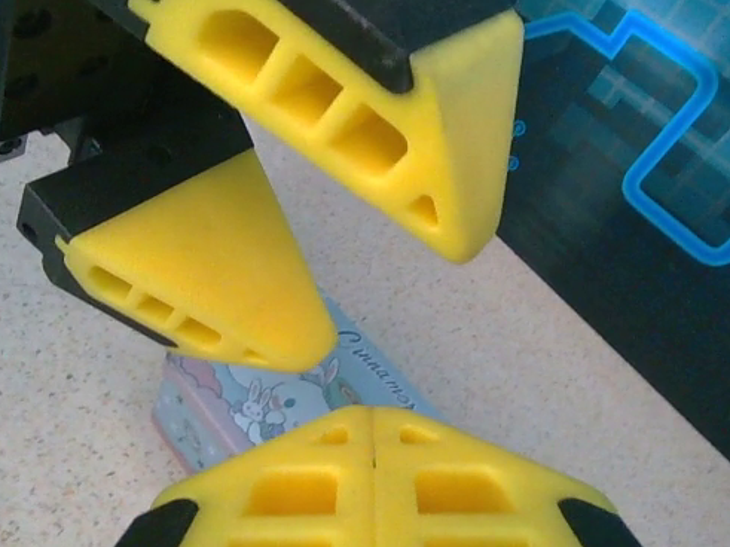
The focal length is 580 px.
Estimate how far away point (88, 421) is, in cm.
36.9
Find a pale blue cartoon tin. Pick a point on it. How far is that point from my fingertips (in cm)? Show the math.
Where the fingertips would meet: at (375, 436), depth ~ 9.3 cm
Pale blue cartoon tin: at (257, 402), depth ~ 34.4 cm
Forward = object depth - fingertip depth = 34.4 - 9.3 = 25.1 cm
Right of the fingertips ~ -6.6 cm
Down from the fingertips ~ 7.3 cm
Distance = sqrt(forward**2 + right**2 + down**2) = sqrt(25.1**2 + (-6.6)**2 + 7.3**2) = 27.0 cm
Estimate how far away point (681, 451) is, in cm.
57.8
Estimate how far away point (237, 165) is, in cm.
15.8
